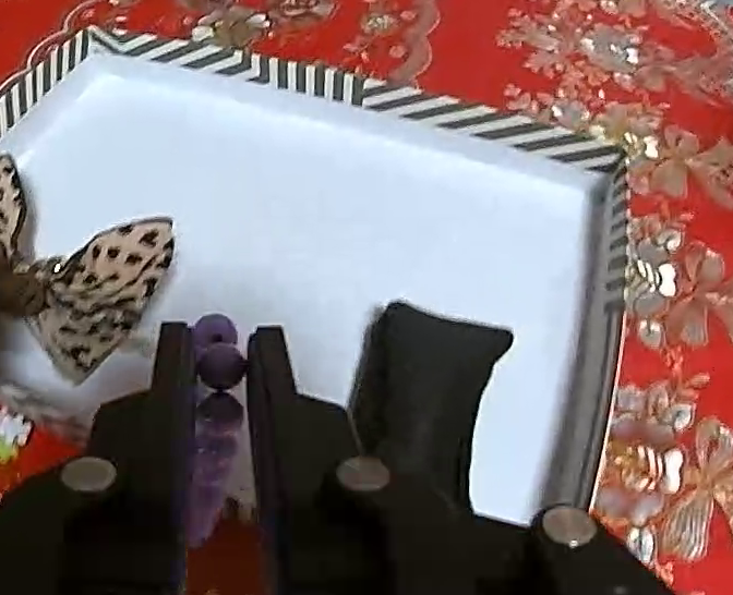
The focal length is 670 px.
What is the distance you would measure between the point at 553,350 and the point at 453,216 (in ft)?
0.29

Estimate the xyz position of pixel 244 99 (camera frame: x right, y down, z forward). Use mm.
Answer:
(-70, -115, 373)

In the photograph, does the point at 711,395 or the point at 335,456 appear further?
the point at 711,395

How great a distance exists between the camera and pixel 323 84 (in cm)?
35.2

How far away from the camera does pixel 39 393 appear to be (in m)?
0.26

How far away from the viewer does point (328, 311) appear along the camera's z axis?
0.981 ft

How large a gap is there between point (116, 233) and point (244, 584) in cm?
15.3

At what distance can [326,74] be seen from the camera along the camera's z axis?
13.67 inches

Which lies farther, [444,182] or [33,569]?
[444,182]

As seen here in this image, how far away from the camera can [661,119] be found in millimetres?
403

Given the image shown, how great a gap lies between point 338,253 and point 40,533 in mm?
256

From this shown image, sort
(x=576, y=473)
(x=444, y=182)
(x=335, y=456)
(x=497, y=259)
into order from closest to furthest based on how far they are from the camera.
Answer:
1. (x=335, y=456)
2. (x=576, y=473)
3. (x=497, y=259)
4. (x=444, y=182)

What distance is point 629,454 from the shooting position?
26.8 cm

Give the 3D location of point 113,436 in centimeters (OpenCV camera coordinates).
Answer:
(-3.5, 2.1, 9.0)

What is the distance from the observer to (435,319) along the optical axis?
0.862 ft

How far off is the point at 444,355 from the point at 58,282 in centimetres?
16.7

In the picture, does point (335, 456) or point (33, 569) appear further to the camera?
point (335, 456)

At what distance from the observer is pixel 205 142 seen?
357 mm

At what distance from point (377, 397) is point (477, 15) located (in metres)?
0.33

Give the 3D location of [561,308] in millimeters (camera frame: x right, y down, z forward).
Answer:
(92, 8, 308)

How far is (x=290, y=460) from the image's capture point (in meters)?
0.09

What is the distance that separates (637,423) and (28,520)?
264mm

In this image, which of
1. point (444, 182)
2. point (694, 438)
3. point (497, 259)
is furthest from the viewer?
point (444, 182)
